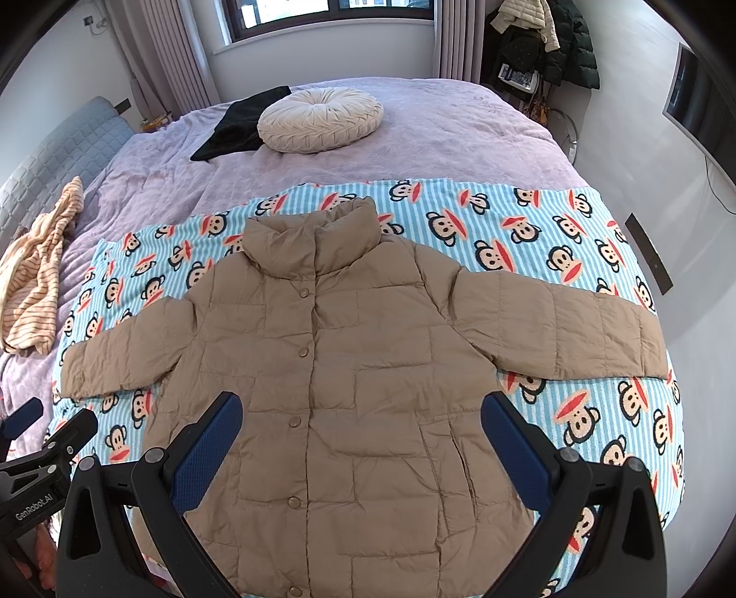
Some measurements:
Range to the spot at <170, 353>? 15.7 inches, roughly.
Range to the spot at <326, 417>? 13.1 inches, roughly.
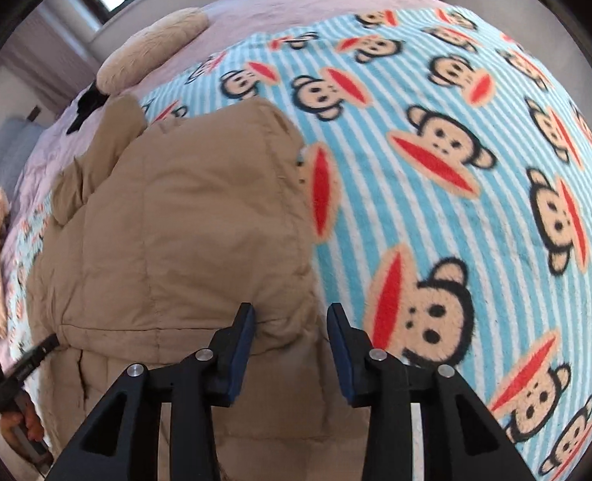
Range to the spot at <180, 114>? 9.6 inches, roughly.
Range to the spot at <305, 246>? 4.9 inches, roughly.
